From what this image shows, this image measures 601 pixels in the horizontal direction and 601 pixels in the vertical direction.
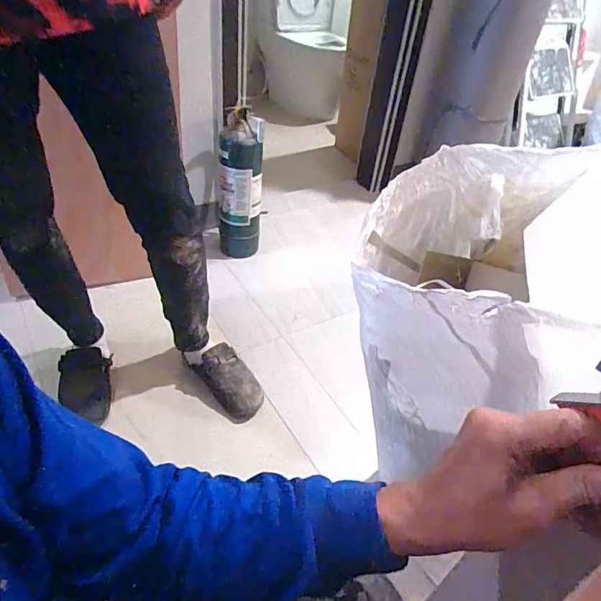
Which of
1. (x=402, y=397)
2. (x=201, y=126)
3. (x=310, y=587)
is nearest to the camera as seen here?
(x=310, y=587)

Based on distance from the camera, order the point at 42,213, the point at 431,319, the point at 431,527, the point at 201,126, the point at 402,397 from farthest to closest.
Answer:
the point at 201,126 > the point at 42,213 > the point at 402,397 > the point at 431,319 > the point at 431,527

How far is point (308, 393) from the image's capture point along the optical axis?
3.921 feet

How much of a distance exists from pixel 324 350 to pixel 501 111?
1.185m

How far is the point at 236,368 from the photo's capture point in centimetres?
113.4

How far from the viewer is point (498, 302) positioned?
37.1cm

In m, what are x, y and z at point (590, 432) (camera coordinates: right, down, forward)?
(0.185, 0.084, 0.290)

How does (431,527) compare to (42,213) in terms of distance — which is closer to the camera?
(431,527)

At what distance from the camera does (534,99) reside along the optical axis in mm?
1781

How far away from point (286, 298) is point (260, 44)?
179.6 cm

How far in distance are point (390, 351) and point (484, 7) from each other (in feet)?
4.977

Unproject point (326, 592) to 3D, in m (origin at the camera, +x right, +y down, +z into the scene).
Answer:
(0.020, 0.227, 0.356)

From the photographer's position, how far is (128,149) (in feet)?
2.368

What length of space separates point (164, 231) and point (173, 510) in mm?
568

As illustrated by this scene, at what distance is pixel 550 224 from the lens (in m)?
0.359

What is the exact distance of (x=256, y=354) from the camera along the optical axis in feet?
4.204

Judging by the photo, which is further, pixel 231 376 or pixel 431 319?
pixel 231 376

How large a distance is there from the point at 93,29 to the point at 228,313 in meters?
0.864

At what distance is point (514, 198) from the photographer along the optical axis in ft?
1.692

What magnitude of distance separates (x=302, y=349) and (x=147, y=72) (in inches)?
33.21

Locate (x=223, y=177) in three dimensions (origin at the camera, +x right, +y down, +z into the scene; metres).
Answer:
(-0.230, -0.368, 1.367)

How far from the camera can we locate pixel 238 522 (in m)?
0.347

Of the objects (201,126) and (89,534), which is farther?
(201,126)
